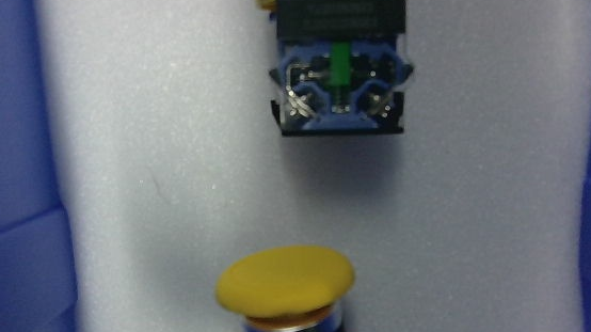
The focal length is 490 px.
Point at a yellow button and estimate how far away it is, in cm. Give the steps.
Location: (290, 280)
Opposite edges: (216, 290), (353, 272)
Apparent size = √((353 − 216)² + (290 − 272)²) = 138 px
True size ≈ 4.2 cm
Depth = focal length × true size ÷ apparent size = 490 × 4.2 ÷ 138 = 14.9 cm
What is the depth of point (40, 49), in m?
0.162
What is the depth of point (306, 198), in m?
0.170
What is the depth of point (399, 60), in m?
0.132
